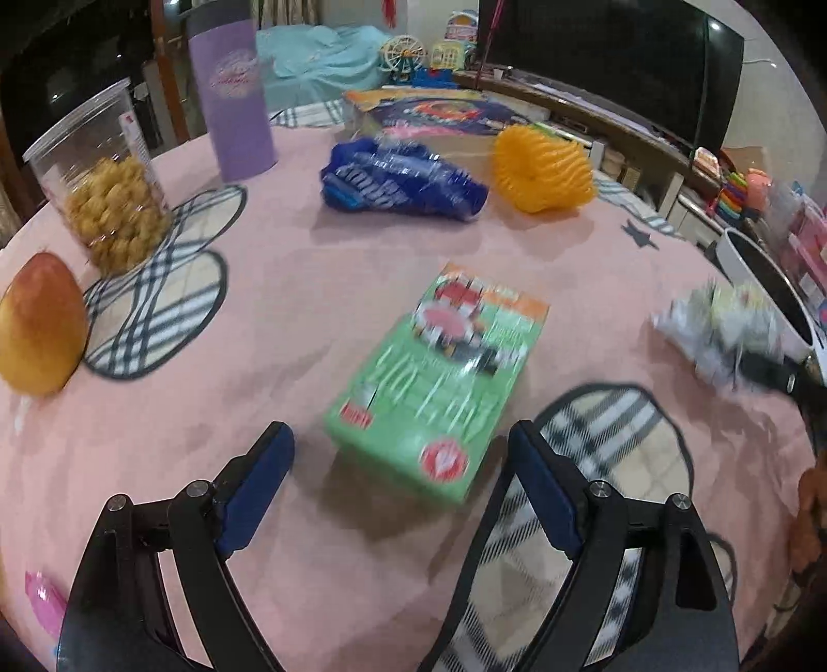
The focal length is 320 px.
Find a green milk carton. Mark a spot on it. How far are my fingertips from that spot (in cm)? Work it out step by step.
Where the fingertips would meet: pixel (397, 423), depth ≈ 13.1 cm
Green milk carton: pixel (440, 382), depth ≈ 10.1 cm
Ahead = object depth − fingertip depth = 10.1 − 13.1 = -3.0 cm
Right of the fingertips ≈ 1.4 cm
Down from the fingertips ≈ -2.1 cm
Distance = √(ahead² + right² + down²) = √((-3.0)² + 1.4² + (-2.1)²) = 3.9 cm
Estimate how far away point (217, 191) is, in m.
0.243
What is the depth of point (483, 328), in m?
0.112
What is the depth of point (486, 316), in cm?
11.5
